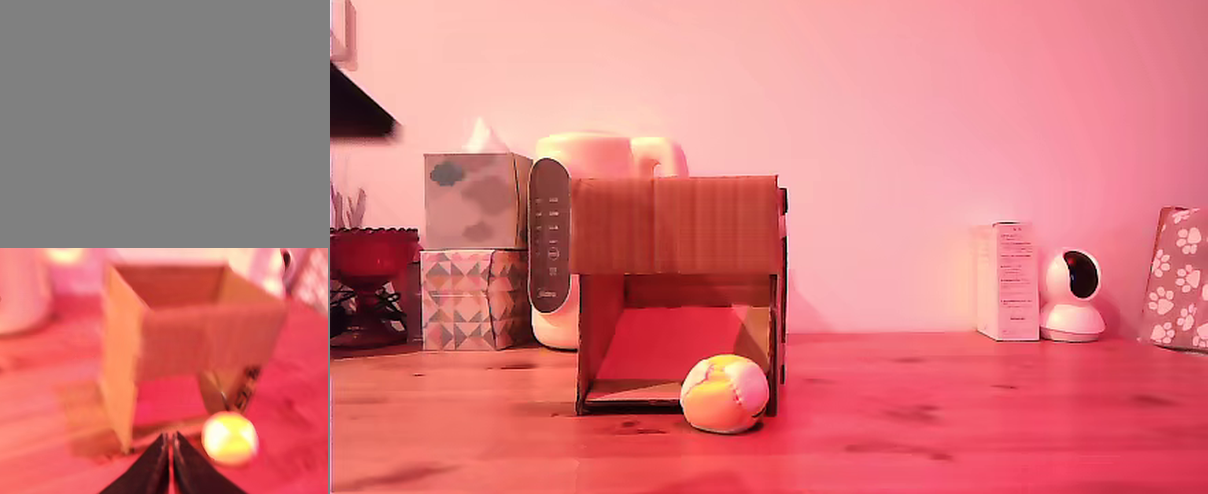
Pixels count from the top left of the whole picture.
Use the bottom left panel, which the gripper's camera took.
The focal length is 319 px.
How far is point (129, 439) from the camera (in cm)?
33.3
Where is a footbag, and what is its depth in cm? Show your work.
Pixel: (231, 439)
Edges: (201, 439), (258, 439)
Apparent size = 258 - 201 = 57 px
Real size ~ 6.2 cm
Distance = focal length * real size / apparent size = 319 * 6.2 / 57 = 34.7 cm
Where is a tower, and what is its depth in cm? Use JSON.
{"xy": [191, 341], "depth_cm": 28.1}
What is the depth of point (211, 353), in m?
0.30
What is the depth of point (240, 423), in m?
0.35
